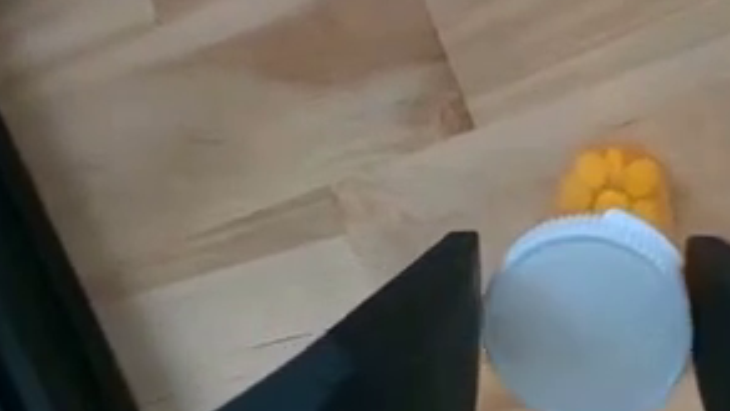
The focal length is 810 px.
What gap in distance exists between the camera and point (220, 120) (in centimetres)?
17.8

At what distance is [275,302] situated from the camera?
0.185 m

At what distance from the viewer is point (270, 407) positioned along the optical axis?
0.215 ft

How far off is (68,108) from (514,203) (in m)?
0.101

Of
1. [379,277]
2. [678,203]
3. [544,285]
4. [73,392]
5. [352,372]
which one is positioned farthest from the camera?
[73,392]

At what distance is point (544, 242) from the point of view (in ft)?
0.319

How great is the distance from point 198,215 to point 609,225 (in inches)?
4.37

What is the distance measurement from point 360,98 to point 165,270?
0.204 feet

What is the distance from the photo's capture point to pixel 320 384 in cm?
6.9

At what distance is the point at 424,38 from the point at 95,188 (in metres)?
0.084

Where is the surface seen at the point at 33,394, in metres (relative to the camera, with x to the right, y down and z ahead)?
(-0.070, 0.040, 0.194)

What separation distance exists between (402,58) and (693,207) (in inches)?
2.52

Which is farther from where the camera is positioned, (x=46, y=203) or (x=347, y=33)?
(x=46, y=203)

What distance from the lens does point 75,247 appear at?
200mm

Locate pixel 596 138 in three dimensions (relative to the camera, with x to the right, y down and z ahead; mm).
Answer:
(44, -13, 150)

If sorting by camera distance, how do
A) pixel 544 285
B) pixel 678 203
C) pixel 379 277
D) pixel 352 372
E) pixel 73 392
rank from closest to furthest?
pixel 352 372, pixel 544 285, pixel 678 203, pixel 379 277, pixel 73 392

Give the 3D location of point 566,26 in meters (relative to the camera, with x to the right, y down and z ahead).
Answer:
(0.038, -0.034, 0.147)

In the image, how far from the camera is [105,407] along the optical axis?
200 millimetres

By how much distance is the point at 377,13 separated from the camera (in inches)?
6.27

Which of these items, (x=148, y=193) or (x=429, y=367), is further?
(x=148, y=193)

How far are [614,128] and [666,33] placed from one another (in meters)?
0.021

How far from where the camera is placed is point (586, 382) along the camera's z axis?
3.92 inches

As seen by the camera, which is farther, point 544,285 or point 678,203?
point 678,203
